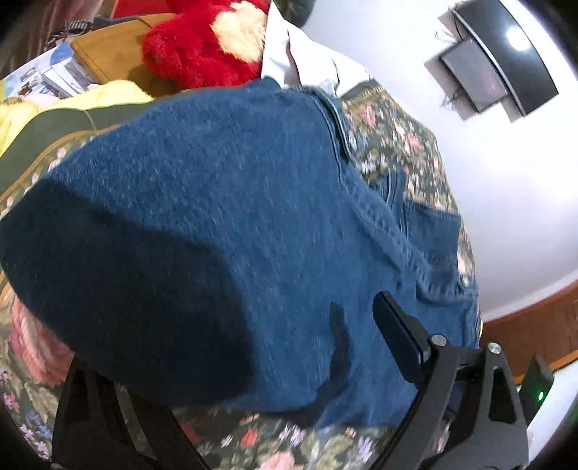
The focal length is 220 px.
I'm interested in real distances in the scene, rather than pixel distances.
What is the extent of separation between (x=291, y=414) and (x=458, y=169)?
1.56 m

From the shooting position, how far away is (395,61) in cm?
89.7

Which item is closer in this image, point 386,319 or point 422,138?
point 386,319

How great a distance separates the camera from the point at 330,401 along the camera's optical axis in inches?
4.83

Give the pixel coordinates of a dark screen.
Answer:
(506, 57)

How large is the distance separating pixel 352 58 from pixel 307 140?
1390mm

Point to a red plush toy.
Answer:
(202, 46)

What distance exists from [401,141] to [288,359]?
1.717 ft

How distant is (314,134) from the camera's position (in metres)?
0.12

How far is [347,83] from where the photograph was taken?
42.7 centimetres

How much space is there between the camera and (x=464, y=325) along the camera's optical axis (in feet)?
0.78

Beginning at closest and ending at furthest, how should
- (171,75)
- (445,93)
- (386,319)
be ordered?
(386,319), (171,75), (445,93)

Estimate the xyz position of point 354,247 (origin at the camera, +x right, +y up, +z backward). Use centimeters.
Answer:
(4.7, -1.1, -16.0)

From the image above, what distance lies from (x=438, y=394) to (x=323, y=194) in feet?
0.40

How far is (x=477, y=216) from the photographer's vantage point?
3.839 feet

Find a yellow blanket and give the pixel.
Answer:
[73, 102]

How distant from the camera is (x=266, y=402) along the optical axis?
96 mm

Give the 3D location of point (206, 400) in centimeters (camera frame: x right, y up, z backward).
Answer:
(-3.7, -7.5, -7.3)

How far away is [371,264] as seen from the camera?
0.17m

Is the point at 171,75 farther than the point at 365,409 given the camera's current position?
Yes
